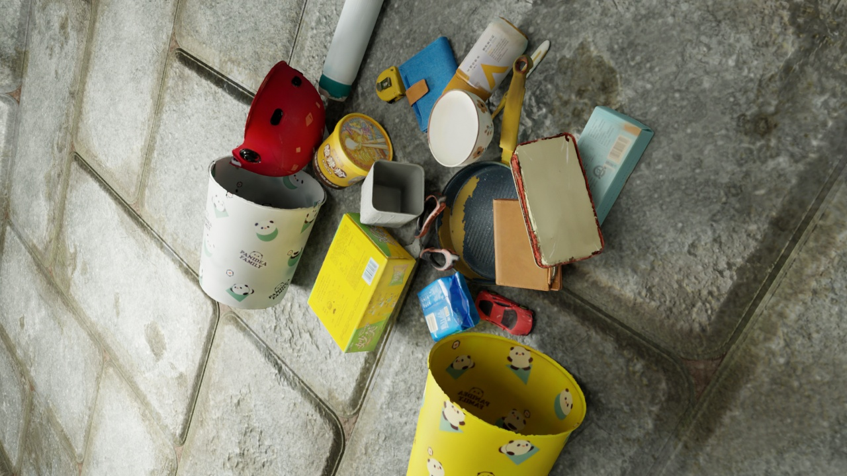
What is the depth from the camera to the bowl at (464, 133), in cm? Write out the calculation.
Edges: (460, 89), (460, 167)
Physical size parallel to the image plane ≈ 11.6 cm
Size in pixels = 167 − 89 = 78 px
Focal length ≈ 610 px
Depth = focal length × physical size ÷ size in pixels = 610 × 11.6 ÷ 78 = 90.7 cm
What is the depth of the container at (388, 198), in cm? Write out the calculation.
Edges: (391, 160), (391, 228)
Physical size parallel to the image plane ≈ 11.6 cm
Size in pixels = 228 − 160 = 68 px
Depth = focal length × physical size ÷ size in pixels = 610 × 11.6 ÷ 68 = 104.1 cm
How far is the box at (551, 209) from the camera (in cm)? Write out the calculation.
Edges: (539, 138), (572, 262)
Physical size parallel to the image plane ≈ 16.9 cm
Size in pixels = √((572 − 539)² + (262 − 138)²) = 128 px
Depth = focal length × physical size ÷ size in pixels = 610 × 16.9 ÷ 128 = 80.5 cm
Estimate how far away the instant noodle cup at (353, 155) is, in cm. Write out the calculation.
Edges: (315, 174), (383, 127)
Physical size parallel to the image plane ≈ 15.3 cm
Size in pixels = √((383 − 315)² + (174 − 127)²) = 83 px
Depth = focal length × physical size ÷ size in pixels = 610 × 15.3 ÷ 83 = 112.4 cm
